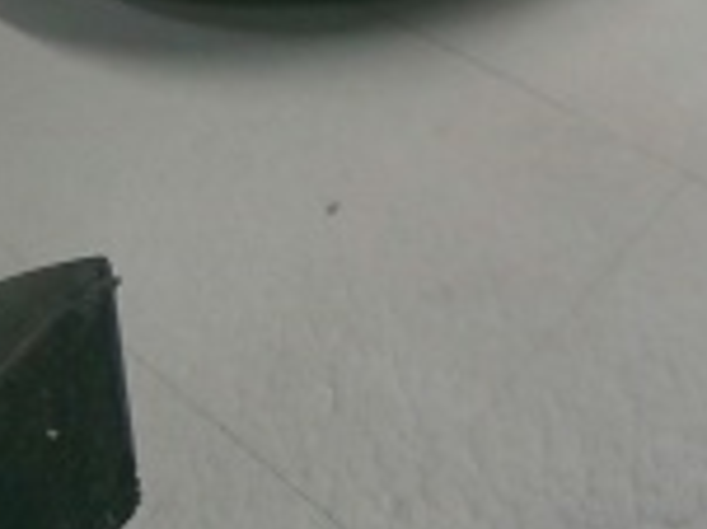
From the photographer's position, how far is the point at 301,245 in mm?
195

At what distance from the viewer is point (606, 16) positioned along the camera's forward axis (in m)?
0.218

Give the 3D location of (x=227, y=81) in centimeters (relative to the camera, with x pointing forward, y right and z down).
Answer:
(22.4, -2.6, -3.9)

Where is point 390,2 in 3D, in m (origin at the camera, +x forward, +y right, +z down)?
(0.231, 0.009, -0.060)

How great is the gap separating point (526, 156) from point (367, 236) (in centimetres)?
3.5

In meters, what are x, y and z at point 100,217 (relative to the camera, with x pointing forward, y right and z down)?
(0.207, -0.048, -0.009)

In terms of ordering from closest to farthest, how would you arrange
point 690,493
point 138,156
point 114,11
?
point 690,493 → point 138,156 → point 114,11

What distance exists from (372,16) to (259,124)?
38mm

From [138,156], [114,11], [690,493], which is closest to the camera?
[690,493]

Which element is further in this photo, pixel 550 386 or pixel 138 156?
pixel 138 156

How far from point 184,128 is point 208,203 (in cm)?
2.2

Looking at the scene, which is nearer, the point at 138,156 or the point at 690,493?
the point at 690,493

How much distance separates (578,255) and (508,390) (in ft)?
0.100

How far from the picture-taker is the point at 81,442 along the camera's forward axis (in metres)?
0.086

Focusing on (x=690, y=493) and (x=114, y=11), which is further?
(x=114, y=11)

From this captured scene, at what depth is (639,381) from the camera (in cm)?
16.6

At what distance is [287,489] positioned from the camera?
167 mm

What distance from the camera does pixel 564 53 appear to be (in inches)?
8.42

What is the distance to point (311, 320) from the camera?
0.606ft

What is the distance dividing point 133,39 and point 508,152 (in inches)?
3.60

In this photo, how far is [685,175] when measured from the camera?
0.190 meters

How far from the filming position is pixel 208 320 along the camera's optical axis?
0.188 meters

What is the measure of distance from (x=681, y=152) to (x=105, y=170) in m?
0.115
